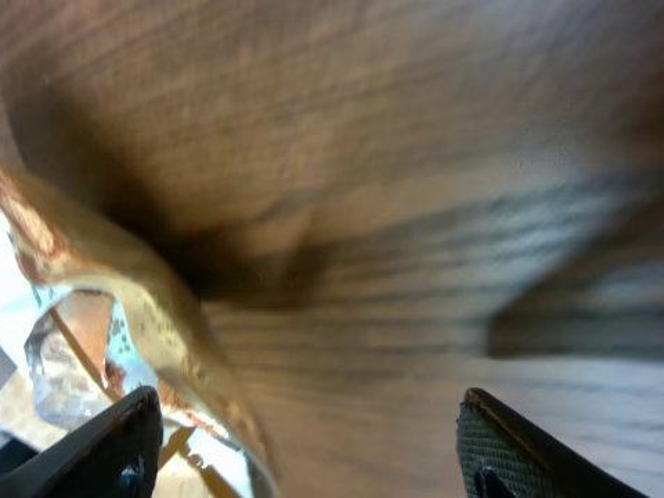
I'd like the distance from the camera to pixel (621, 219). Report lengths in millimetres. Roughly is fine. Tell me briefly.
Estimated at 73 mm.
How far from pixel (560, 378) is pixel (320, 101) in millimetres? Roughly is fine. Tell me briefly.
approx 77 mm
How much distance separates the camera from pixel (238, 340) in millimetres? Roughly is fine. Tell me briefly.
Close to 158 mm.
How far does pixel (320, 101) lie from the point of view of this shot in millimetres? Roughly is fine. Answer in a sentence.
That's 86 mm.
